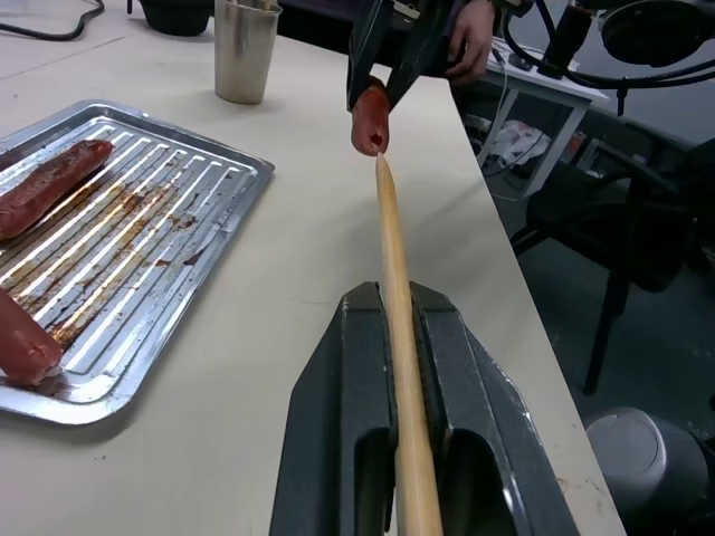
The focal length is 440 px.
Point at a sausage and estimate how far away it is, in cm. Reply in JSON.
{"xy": [24, 206], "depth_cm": 22.4}
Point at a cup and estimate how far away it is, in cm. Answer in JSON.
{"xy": [247, 22], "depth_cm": 38.9}
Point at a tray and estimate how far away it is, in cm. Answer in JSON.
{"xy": [110, 268], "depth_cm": 22.0}
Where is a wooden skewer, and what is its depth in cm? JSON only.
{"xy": [418, 501], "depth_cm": 5.7}
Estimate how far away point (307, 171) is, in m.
0.355
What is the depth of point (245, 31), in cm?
39.5
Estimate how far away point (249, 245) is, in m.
0.263
